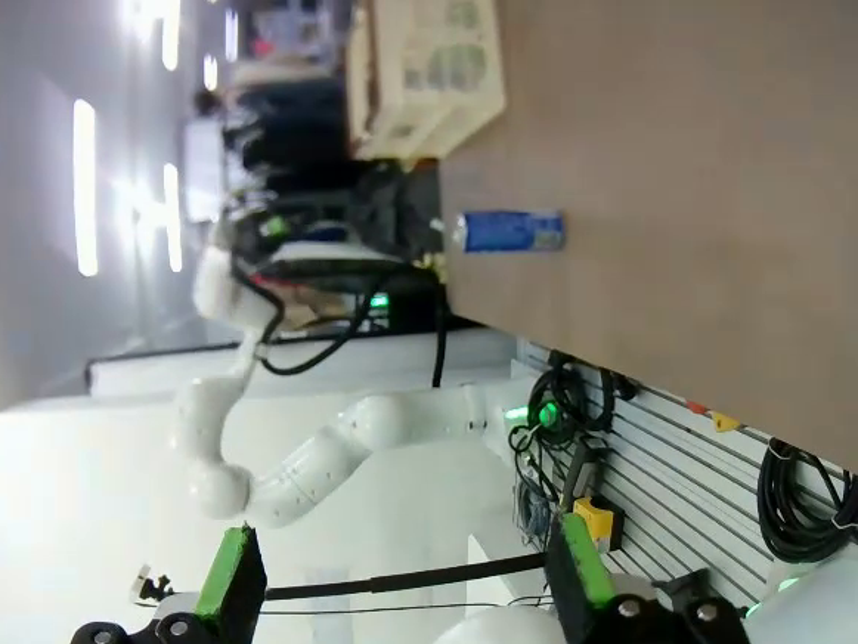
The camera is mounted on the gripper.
The real-world width of the blue can at pixel (511, 231) is close to 4.8 centimeters.
